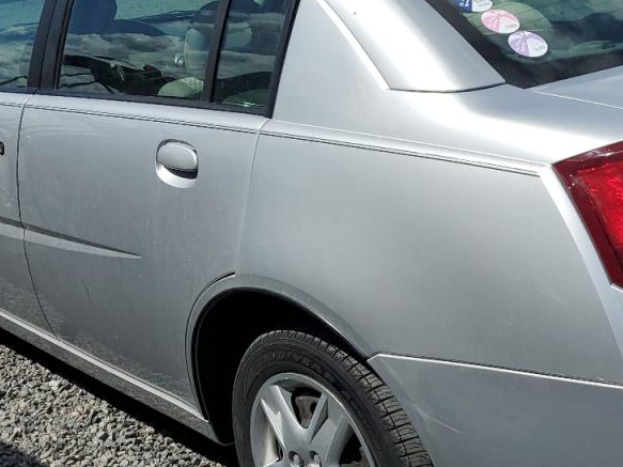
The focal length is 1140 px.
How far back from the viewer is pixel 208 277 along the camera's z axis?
264 cm

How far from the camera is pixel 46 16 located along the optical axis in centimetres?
341

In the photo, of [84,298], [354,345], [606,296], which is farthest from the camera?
[84,298]

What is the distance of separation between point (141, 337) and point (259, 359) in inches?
21.3

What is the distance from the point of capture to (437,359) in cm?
210

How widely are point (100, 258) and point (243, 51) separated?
2.44 feet

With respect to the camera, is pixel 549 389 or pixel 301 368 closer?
pixel 549 389

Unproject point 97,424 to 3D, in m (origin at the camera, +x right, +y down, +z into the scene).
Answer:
(-0.68, 0.62, 3.76)

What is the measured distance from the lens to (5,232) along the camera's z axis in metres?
3.55

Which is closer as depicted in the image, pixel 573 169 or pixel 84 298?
pixel 573 169

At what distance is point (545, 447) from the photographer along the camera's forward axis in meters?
1.97

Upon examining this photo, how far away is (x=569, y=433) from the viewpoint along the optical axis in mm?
1927

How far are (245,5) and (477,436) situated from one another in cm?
118

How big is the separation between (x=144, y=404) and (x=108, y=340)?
1.03 ft

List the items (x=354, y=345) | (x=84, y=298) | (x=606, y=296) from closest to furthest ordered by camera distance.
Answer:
(x=606, y=296)
(x=354, y=345)
(x=84, y=298)

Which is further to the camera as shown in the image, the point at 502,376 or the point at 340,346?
the point at 340,346

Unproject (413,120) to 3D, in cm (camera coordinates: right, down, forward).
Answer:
(19, -22, 216)

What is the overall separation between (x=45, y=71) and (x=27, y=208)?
397 millimetres

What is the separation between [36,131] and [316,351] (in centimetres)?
130

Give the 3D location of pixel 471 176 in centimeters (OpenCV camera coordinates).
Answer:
(28, -10, 201)

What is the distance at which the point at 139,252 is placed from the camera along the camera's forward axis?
2893mm

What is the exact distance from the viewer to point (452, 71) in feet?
7.18

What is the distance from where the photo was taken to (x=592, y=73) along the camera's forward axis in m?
2.22
